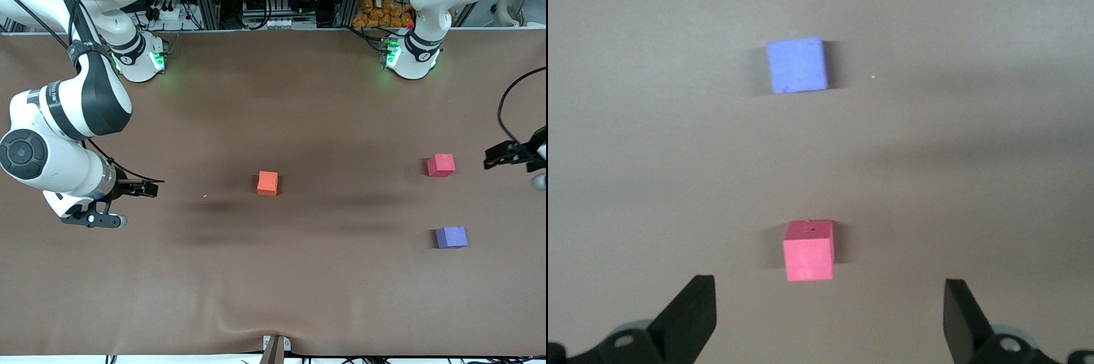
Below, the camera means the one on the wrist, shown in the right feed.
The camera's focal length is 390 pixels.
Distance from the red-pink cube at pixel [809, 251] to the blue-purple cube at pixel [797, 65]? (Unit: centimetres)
~23.4 centimetres
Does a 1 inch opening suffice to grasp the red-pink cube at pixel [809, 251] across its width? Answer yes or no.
No
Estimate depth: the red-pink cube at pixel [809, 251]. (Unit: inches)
I'd say 19.7 inches.
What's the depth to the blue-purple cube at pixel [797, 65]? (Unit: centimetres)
I'd estimate 44.5 centimetres.
